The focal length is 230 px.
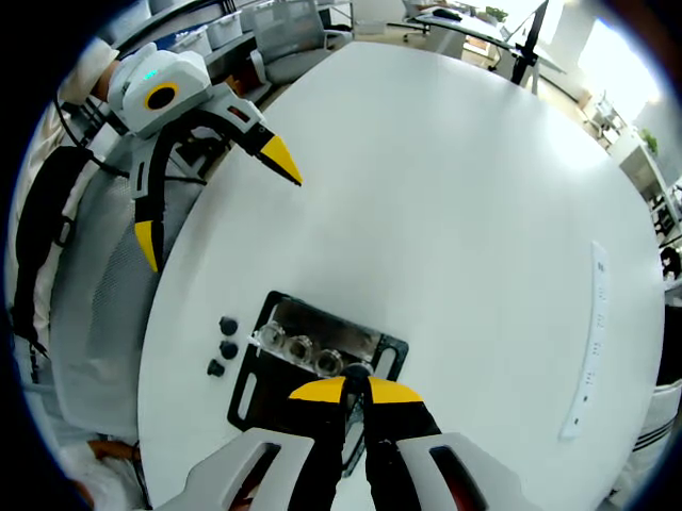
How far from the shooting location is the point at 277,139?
0.159m

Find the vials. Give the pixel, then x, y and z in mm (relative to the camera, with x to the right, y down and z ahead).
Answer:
(299, 346), at (-36, 53, 148)

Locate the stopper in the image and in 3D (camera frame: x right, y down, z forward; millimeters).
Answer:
(355, 375), at (2, 61, 120)

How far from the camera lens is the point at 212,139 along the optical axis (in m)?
1.096

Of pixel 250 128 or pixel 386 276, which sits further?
pixel 386 276

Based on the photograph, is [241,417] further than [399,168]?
No

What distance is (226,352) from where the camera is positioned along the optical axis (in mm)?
186

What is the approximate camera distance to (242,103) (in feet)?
0.449

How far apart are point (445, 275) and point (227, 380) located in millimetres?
243

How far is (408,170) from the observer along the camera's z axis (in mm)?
235

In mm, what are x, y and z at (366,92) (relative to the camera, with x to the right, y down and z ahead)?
(24, -292, 285)

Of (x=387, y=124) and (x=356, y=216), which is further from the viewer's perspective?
(x=387, y=124)

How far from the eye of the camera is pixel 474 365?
17.6 cm

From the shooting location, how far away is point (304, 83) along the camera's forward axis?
1.007 ft

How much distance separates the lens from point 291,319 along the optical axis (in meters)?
0.159

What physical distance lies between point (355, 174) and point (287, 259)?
0.120 m

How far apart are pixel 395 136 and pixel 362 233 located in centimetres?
14.8

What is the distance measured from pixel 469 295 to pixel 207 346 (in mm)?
274

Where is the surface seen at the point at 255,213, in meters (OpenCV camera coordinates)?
(-0.108, -0.064, 0.233)
